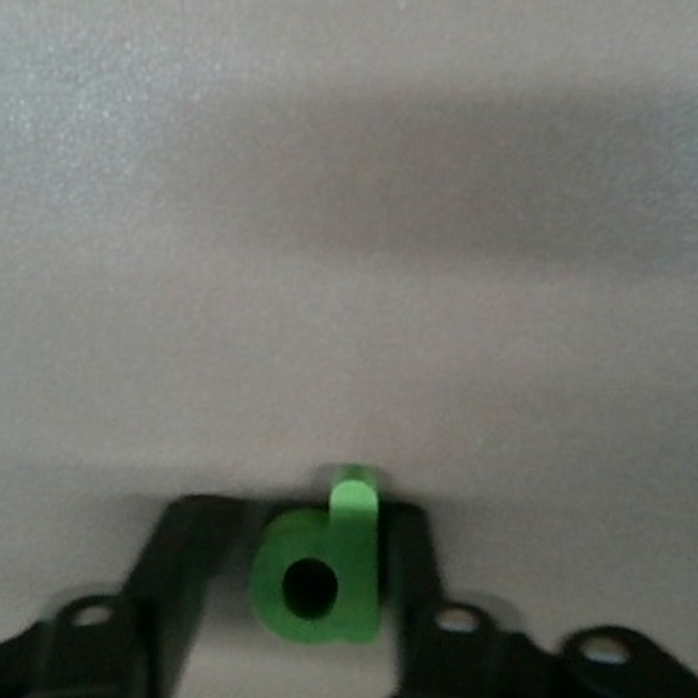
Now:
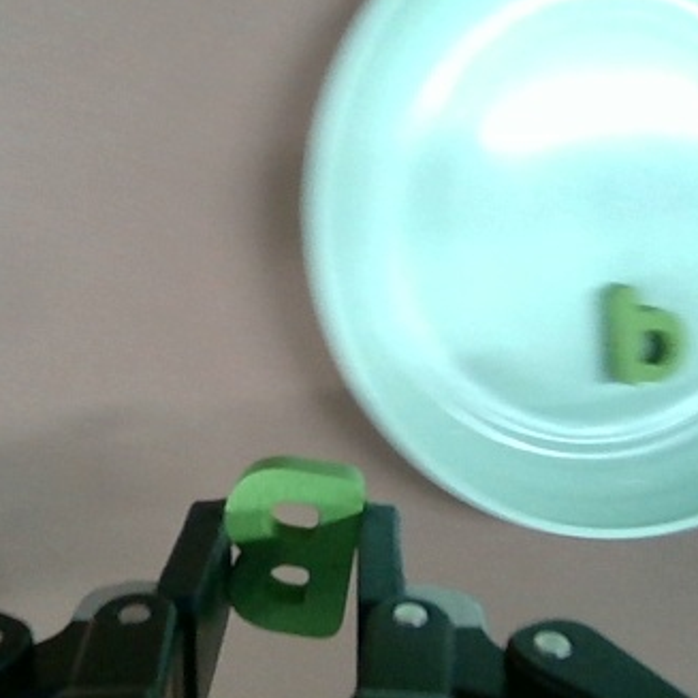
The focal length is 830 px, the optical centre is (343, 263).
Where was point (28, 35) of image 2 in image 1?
out of view
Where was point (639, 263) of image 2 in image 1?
out of view
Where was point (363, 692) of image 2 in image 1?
on the gripper
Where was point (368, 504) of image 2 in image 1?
on the gripper
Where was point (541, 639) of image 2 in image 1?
on the gripper
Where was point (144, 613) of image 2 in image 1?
on the gripper
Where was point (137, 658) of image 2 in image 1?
on the gripper
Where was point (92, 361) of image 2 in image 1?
out of view
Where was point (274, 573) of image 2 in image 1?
moved
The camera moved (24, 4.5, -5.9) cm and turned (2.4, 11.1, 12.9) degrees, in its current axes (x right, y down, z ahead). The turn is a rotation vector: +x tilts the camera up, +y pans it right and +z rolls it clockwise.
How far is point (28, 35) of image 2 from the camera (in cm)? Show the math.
In image 1: out of view, so can't triangulate
Estimated depth ~ 23.4 cm
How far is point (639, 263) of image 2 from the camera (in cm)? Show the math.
In image 1: out of view, so can't triangulate
Estimated depth ~ 26.5 cm
